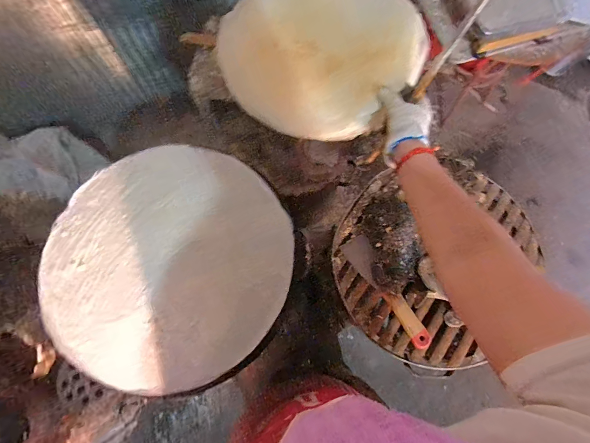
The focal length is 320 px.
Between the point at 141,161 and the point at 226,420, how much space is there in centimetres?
106.0

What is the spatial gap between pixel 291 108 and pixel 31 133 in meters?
1.172

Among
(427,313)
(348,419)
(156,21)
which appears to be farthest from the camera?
(156,21)

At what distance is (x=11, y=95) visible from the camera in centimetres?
116.7

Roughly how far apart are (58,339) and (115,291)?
9.9 cm

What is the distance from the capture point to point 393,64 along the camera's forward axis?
0.597 m

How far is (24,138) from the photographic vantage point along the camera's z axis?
47.55 inches

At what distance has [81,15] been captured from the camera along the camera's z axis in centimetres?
107.6

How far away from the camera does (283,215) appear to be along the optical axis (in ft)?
1.702

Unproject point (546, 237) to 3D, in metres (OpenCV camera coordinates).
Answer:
(1.213, 0.075, 1.483)

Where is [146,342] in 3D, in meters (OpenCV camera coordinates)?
(-0.214, 0.174, 0.476)

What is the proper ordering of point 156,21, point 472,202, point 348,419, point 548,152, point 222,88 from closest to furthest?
point 348,419 → point 472,202 → point 222,88 → point 156,21 → point 548,152

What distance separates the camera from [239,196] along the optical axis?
51.5 centimetres

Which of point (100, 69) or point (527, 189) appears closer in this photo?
point (100, 69)

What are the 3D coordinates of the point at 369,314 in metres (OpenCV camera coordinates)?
(0.138, 0.170, 0.586)

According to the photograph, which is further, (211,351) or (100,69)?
(100,69)

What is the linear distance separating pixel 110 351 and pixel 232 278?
0.196m

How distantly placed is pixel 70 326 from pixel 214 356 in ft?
0.697

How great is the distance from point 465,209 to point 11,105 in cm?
152.9

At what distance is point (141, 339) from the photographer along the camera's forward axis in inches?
18.77

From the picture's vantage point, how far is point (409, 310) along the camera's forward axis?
1.843ft

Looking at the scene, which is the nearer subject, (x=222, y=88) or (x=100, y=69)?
(x=222, y=88)

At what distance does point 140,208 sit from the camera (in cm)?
51.5
